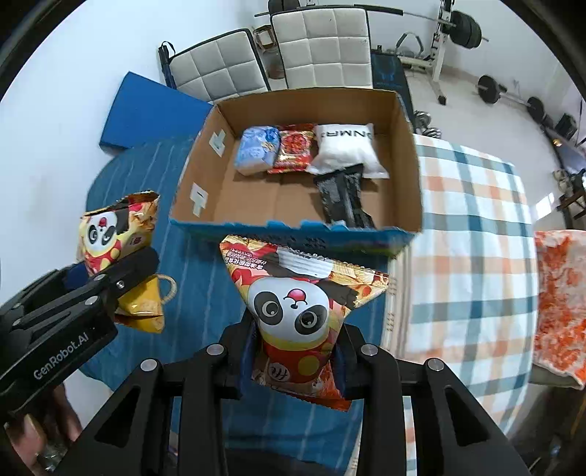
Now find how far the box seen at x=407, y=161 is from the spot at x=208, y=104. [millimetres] 874 mm
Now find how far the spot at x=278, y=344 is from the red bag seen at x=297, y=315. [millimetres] 16 mm
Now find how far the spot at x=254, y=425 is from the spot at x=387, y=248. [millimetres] 351 mm
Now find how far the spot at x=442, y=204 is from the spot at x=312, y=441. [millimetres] 450 mm
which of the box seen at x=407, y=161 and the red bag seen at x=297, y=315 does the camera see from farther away The box
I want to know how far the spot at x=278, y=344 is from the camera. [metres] 0.087 m
